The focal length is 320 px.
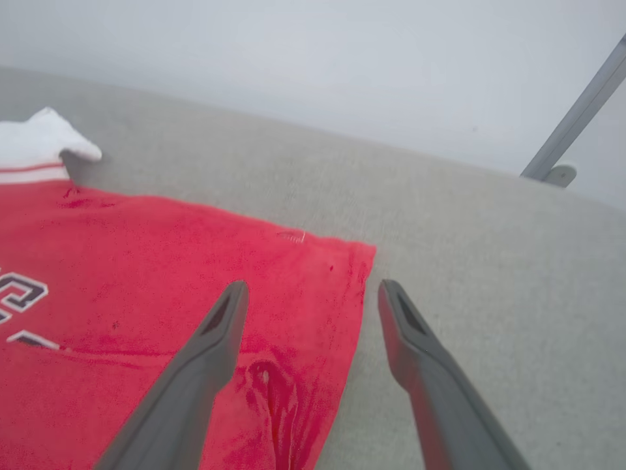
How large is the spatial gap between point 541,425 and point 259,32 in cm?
51.5

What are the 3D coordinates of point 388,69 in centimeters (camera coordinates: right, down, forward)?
(10.6, -23.2, 45.0)

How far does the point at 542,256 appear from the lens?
29.3 centimetres

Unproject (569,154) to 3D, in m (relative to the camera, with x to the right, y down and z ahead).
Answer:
(0.405, -0.127, 0.506)

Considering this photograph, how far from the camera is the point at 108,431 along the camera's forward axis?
0.18m

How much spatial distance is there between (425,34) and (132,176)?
0.39m

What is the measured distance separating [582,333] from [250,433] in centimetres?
25.9

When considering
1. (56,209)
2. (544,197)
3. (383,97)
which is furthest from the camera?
(383,97)

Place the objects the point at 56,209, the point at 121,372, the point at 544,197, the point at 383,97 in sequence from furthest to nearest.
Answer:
the point at 383,97, the point at 544,197, the point at 56,209, the point at 121,372

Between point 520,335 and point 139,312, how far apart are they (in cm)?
27.7

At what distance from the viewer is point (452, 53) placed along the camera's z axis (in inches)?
16.63

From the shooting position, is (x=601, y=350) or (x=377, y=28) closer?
(x=601, y=350)

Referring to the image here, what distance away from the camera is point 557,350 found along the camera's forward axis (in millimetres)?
239

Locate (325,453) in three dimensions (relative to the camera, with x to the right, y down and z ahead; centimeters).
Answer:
(0.8, 12.8, 18.7)

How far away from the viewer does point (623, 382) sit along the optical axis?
23.1 centimetres

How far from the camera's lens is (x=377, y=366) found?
0.22m

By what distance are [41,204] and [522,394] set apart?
400 millimetres

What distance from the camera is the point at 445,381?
68mm

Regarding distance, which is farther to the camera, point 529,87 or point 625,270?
point 529,87

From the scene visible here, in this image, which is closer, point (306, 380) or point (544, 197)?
point (306, 380)

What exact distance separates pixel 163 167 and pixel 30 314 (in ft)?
0.52

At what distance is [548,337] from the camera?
0.24 metres

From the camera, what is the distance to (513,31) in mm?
393
